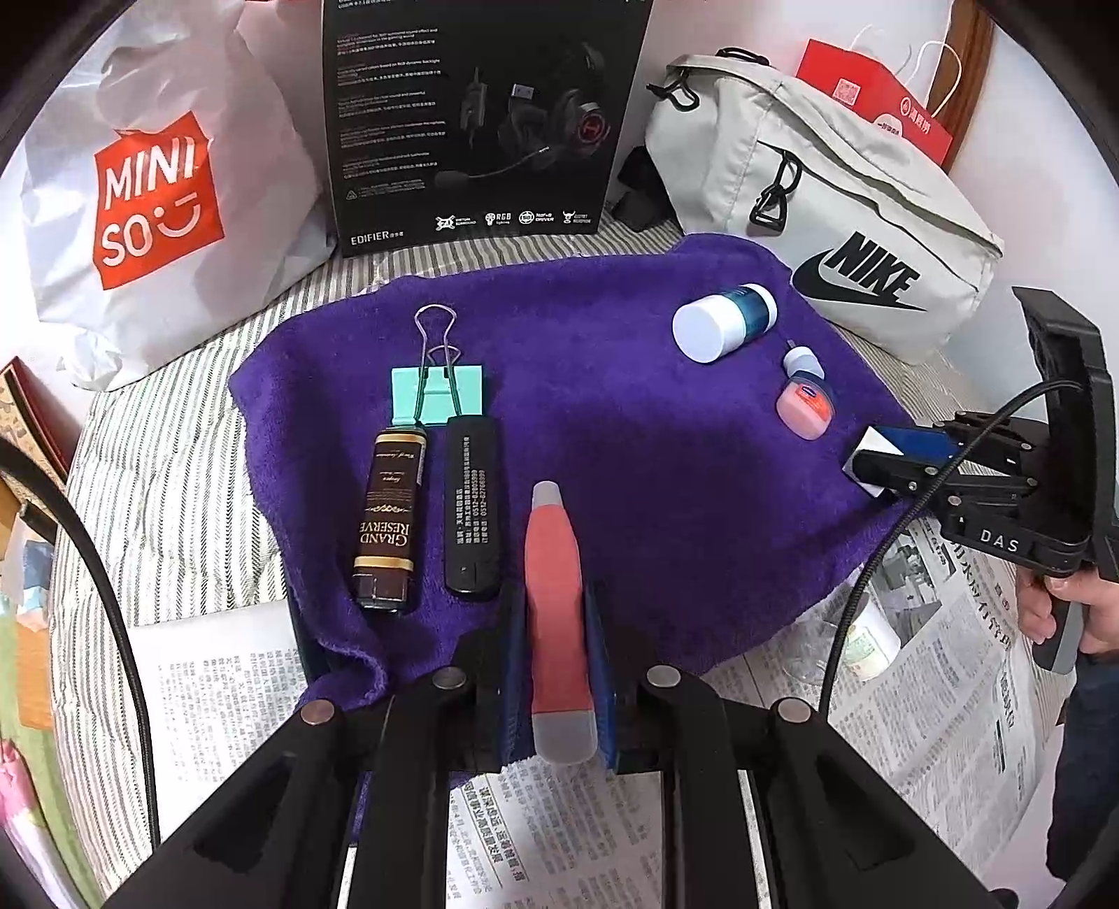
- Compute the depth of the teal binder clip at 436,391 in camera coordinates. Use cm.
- Approximately 18 cm.
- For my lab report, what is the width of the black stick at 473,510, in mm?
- That'd be about 22 mm.
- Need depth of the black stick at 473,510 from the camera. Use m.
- About 0.16 m from the camera.
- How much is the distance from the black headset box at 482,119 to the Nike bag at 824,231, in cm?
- About 26 cm.
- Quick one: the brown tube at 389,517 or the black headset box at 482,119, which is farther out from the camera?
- The black headset box, by depth.
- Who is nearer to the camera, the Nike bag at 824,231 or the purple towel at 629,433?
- The closer one is the purple towel.
